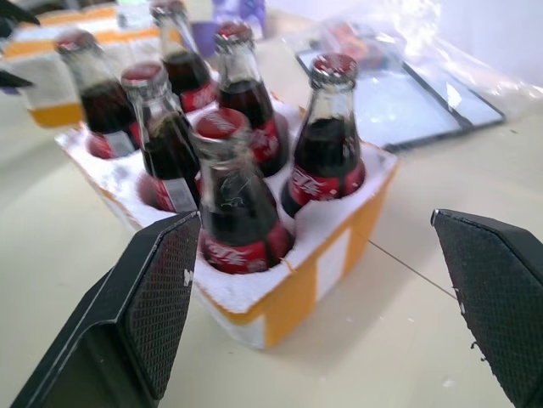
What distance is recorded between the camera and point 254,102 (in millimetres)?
264

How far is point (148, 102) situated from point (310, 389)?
21.7cm

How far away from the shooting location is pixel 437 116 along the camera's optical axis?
44.7cm

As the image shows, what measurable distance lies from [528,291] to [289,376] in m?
0.204

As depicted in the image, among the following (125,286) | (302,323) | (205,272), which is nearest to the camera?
(125,286)

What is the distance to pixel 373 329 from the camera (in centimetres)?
25.4

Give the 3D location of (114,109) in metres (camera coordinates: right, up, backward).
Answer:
(-0.127, 0.077, -0.274)

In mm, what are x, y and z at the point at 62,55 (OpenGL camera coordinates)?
(-152, 108, -243)

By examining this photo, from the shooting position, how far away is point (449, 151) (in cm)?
39.9

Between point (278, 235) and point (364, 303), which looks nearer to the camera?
point (278, 235)

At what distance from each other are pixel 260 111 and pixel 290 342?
7.13 inches

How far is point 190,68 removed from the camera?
1.028 feet

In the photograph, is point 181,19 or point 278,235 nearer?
point 278,235

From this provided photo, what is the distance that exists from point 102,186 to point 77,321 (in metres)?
0.223

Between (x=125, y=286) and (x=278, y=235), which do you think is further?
(x=278, y=235)

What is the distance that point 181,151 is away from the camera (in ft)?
0.752

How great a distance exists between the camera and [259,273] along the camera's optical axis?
197mm

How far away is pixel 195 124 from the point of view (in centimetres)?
16.5

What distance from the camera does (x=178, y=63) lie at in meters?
0.307

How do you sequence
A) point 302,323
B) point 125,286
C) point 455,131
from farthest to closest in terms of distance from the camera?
point 455,131 > point 302,323 > point 125,286

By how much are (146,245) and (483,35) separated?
57.8 centimetres

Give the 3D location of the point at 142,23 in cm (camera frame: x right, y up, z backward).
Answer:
(-17.4, 24.6, -45.5)

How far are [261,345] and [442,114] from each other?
1.264 feet
